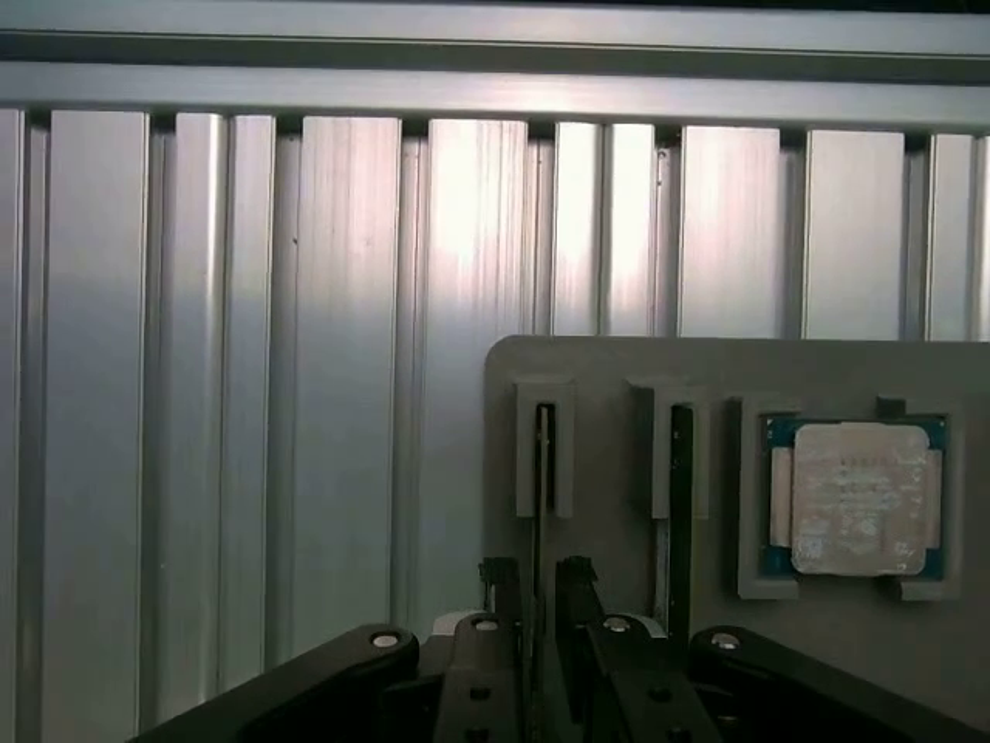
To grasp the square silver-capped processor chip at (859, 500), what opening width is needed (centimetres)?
It measures about 3.9 cm.
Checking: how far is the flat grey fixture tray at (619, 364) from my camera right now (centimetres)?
18.5 cm or so.
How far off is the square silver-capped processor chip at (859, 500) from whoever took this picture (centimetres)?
17.0 cm, roughly.
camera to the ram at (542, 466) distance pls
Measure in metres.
0.158 m or so.
